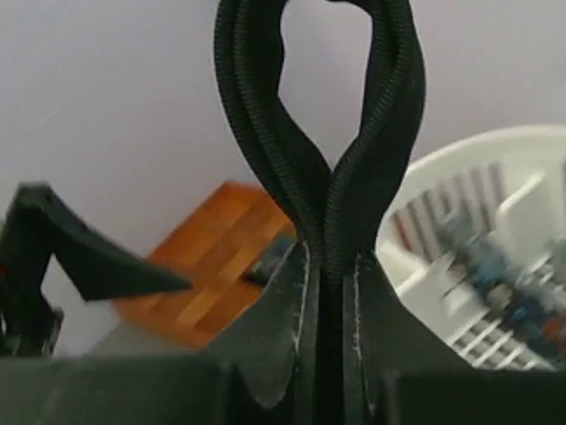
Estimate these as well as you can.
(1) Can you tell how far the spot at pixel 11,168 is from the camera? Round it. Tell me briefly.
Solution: 85 cm.
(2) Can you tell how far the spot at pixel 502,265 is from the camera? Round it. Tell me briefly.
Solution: 76 cm.
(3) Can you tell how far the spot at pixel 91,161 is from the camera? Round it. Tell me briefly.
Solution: 92 cm.
